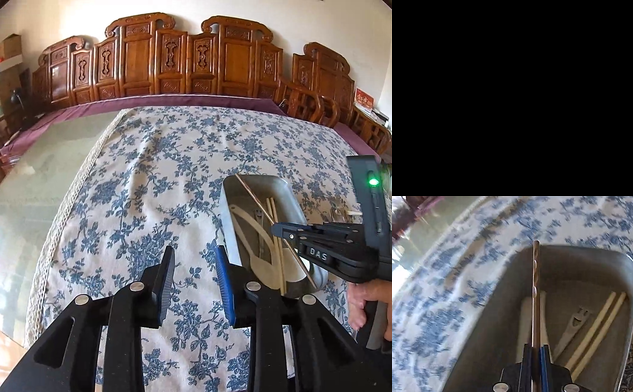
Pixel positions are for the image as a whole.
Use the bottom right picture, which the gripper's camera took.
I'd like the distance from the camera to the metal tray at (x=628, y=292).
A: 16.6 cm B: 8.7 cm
A
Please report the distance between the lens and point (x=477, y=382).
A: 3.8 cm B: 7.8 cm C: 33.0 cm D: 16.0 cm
D
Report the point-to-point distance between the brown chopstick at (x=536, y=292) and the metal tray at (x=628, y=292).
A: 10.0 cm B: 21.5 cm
A
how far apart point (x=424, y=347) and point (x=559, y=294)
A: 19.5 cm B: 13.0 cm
A
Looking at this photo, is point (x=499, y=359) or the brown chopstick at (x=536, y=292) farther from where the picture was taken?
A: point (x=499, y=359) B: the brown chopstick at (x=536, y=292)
A
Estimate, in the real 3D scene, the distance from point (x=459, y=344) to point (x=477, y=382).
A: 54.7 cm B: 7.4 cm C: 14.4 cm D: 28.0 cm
B
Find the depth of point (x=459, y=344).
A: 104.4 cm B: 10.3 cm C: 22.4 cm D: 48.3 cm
C
